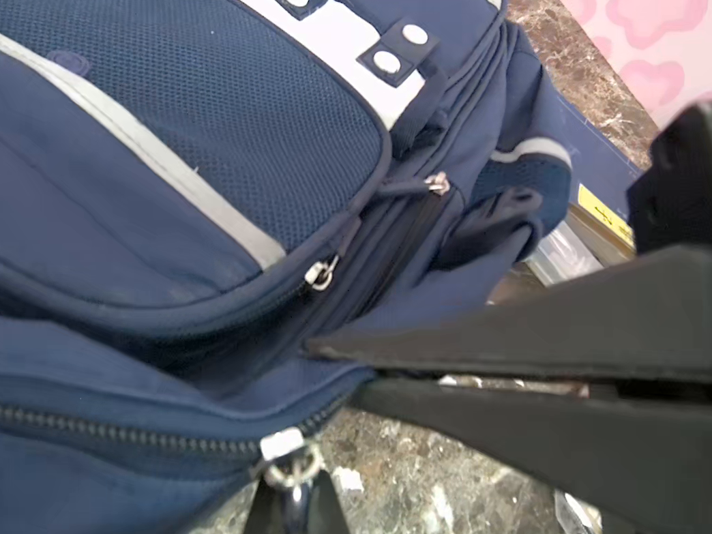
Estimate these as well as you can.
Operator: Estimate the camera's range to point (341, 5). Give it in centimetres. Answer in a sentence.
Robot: The camera is 20.9 cm from point (341, 5).
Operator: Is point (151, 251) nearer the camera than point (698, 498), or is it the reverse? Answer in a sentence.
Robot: Point (698, 498) is closer.
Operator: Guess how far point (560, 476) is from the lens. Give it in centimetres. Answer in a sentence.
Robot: I'd say 8.3 cm.
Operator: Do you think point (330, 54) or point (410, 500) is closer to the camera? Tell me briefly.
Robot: Should be point (330, 54).
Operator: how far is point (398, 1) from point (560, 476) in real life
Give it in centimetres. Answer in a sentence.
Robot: I'd say 21.5 cm.
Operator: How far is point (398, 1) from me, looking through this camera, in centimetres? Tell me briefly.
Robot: Estimated at 22.9 cm.
